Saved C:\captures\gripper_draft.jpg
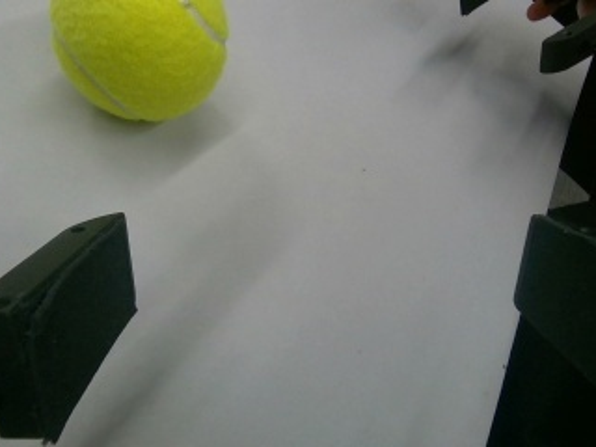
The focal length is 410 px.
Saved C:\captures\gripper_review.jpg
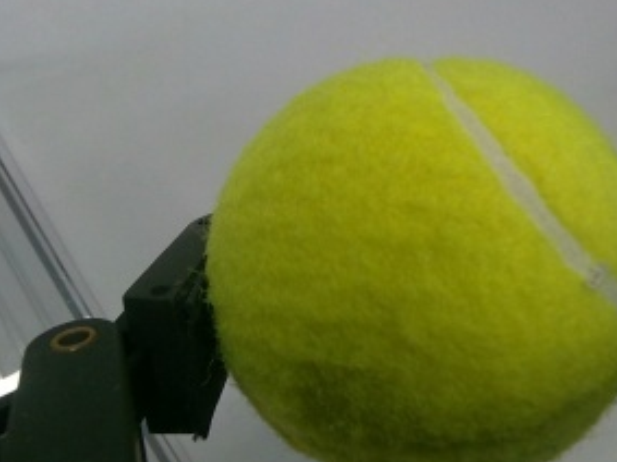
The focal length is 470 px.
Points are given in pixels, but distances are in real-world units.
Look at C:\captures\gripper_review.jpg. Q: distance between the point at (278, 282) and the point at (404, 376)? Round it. roughly 2 centimeters
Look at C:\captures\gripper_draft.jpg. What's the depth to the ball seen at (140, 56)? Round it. roughly 13 centimeters
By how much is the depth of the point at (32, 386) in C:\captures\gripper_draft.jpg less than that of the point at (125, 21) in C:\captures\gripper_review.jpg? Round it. 18 centimeters
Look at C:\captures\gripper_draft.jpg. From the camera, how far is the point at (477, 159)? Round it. roughly 27 centimeters
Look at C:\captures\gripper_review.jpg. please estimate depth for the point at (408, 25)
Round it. roughly 27 centimeters
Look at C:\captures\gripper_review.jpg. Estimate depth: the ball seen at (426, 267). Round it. roughly 5 centimeters
